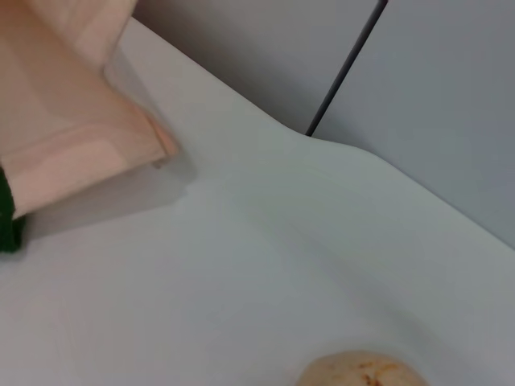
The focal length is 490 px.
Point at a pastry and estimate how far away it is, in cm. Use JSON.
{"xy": [361, 371], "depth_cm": 20.5}
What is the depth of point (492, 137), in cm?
24.7
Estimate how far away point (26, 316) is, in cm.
19.0
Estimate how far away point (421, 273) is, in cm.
25.1
